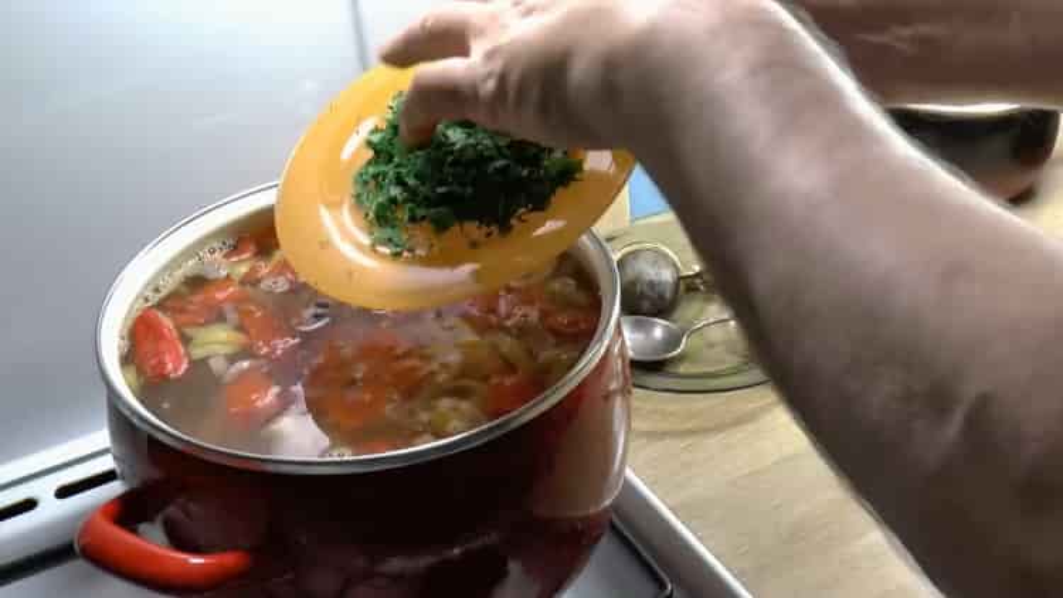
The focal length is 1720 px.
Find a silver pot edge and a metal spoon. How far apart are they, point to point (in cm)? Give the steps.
Silver pot edge: pixel (235, 221), depth ~ 84.0 cm
Metal spoon: pixel (659, 336), depth ~ 96.5 cm
Difference in the image plane ~ 22.5 cm
Depth difference = 96.5 - 84.0 = 12.5 cm
Distance = sqrt(difference in the image plane**2 + depth difference**2) = sqrt(22.5**2 + 12.5**2) = 25.7 cm
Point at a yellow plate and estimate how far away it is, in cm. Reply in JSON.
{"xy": [451, 257], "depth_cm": 75.4}
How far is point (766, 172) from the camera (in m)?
0.578
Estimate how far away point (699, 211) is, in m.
0.597
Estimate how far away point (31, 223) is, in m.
0.882
